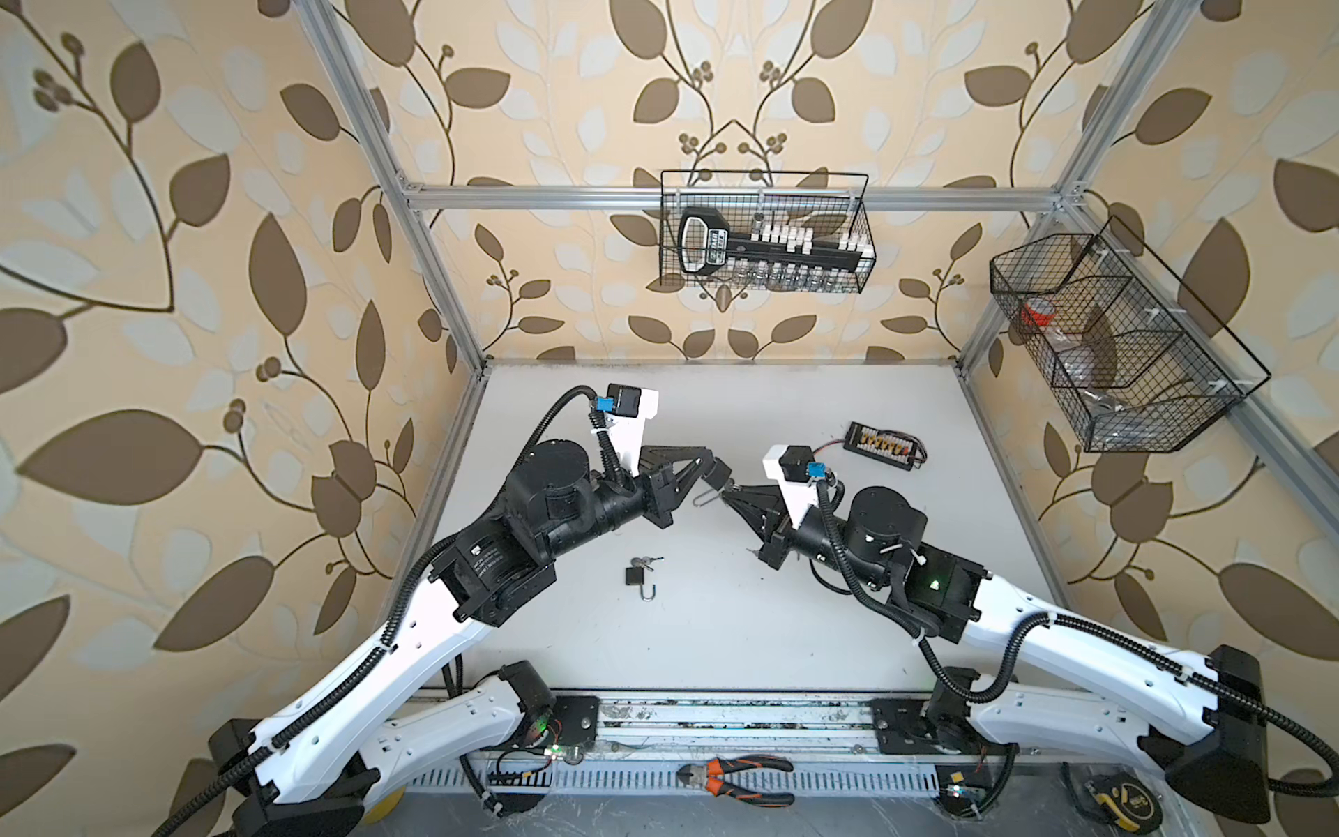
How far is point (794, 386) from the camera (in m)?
1.226
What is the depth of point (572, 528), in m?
0.488
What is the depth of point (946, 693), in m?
0.665
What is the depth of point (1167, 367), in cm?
70.3
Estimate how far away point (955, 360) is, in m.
1.253
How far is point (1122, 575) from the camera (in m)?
0.823
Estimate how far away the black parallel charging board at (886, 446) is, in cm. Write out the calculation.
Edges: (846, 432), (927, 459)
True size ≈ 16.8 cm
Apparent size = √((927 − 846)² + (459 − 432)²) = 85 px
Focal length ≈ 510 px
Distance from the camera = focal length × true size / apparent size = 510 × 16.8 / 85 = 100.8 cm
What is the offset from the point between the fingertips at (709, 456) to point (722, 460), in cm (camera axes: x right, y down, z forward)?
1.5, 0.5, 1.0
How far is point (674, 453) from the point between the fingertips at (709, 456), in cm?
5.3
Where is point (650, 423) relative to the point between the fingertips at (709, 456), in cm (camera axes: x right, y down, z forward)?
-6.4, -4.0, -6.2
